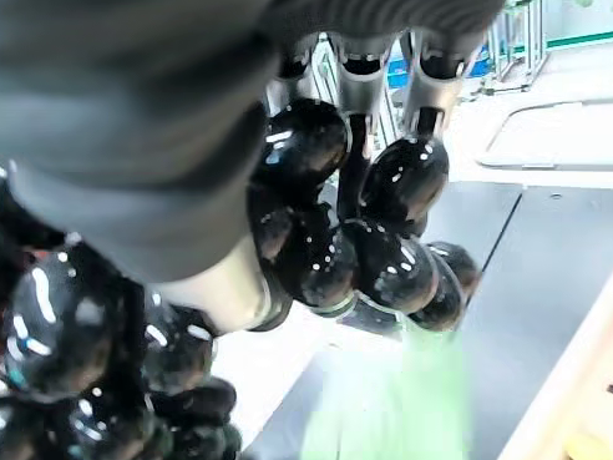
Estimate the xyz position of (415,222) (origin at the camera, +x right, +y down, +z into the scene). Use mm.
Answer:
(35, -2, 126)

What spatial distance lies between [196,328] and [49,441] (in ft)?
0.175

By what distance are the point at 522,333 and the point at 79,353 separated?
508 millimetres

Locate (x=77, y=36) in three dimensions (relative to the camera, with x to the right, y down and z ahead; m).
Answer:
(-0.025, -0.021, 0.044)

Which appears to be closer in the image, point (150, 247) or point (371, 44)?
point (150, 247)

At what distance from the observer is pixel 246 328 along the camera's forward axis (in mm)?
96

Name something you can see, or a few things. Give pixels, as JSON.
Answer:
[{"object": "berries", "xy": [335, 244]}]

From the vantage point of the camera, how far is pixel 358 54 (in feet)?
0.409

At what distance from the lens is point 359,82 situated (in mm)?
133

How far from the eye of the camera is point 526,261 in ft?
1.905

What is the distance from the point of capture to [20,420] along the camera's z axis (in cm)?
9.6

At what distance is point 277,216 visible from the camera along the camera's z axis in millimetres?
103

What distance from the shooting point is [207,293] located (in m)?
0.080

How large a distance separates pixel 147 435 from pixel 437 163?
0.112 m

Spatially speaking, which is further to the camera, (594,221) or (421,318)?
(594,221)

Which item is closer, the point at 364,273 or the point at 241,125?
the point at 241,125

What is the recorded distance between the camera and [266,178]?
0.381 ft

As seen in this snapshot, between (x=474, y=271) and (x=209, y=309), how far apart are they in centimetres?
9.8
